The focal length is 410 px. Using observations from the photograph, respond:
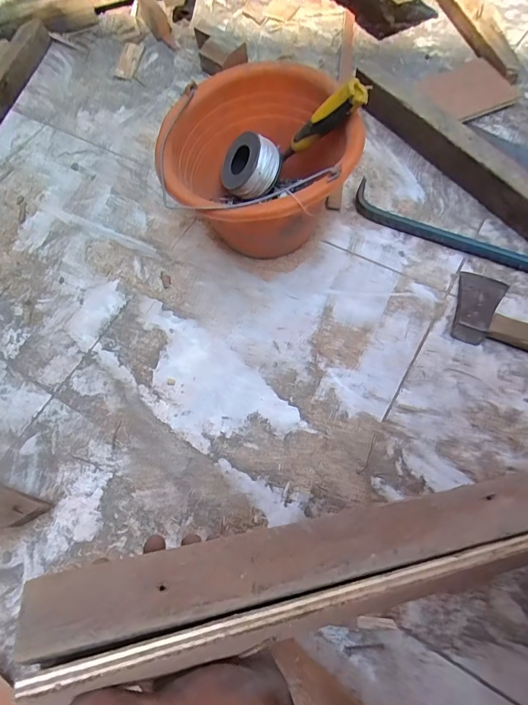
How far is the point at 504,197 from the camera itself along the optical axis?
564 mm

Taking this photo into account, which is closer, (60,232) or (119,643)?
(119,643)

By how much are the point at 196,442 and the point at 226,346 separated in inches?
5.36

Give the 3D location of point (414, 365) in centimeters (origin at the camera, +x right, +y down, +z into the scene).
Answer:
(19.6, 1.7, 53.1)

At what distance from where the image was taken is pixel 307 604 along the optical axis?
23.0 centimetres

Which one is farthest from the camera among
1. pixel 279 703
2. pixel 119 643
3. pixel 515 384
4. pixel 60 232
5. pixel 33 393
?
pixel 60 232

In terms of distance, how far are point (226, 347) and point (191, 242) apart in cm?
19.2

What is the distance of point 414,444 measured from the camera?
493 mm

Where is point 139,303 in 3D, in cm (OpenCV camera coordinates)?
(-18.6, -7.3, 60.7)

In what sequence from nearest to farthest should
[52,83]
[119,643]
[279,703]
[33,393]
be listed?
[119,643] < [279,703] < [33,393] < [52,83]

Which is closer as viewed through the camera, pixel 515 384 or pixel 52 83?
pixel 515 384

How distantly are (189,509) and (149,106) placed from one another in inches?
28.77

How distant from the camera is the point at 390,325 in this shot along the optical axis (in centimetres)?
55.6

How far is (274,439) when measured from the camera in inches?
20.10

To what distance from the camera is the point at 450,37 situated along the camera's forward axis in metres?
0.734

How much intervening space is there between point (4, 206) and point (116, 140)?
0.227m

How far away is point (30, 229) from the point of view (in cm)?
68.1

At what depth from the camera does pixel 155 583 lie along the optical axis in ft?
0.725

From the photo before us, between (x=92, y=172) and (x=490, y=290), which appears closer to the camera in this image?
(x=490, y=290)

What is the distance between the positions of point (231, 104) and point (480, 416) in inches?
20.79

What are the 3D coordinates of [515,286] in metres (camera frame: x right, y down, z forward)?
(0.341, -0.089, 0.554)

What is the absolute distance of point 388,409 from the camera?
20.11 inches

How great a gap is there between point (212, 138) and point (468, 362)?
47.1 centimetres
